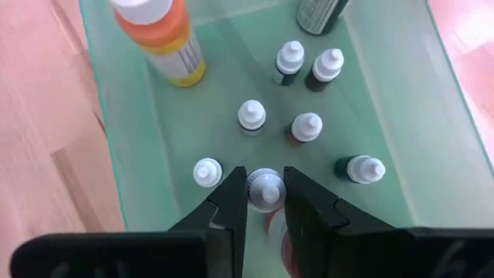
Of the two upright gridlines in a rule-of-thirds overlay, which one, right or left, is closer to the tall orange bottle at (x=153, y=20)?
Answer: left
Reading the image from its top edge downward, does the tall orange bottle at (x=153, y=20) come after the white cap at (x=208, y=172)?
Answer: no
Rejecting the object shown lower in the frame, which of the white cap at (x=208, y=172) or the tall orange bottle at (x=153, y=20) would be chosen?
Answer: the tall orange bottle
